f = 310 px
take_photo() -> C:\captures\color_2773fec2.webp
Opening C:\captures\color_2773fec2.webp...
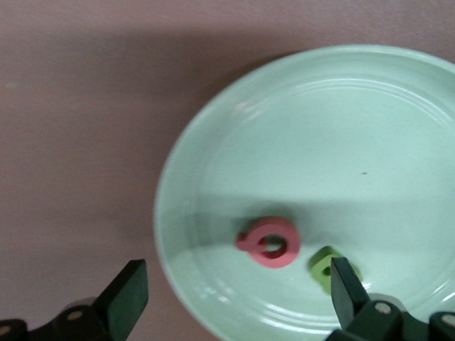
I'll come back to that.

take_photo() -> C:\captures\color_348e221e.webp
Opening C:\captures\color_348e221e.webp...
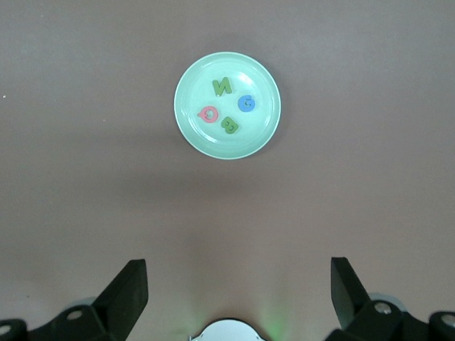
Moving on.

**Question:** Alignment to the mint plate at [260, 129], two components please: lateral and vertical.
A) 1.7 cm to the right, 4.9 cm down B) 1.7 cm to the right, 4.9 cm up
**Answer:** B)

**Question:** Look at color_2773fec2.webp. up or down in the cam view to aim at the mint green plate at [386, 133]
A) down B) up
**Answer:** B)

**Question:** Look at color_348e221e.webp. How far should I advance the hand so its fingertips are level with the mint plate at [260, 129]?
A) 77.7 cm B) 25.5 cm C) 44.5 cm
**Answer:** C)

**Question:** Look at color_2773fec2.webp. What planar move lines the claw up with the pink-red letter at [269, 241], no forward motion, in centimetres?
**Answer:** 1.7 cm to the right, 0.2 cm up.

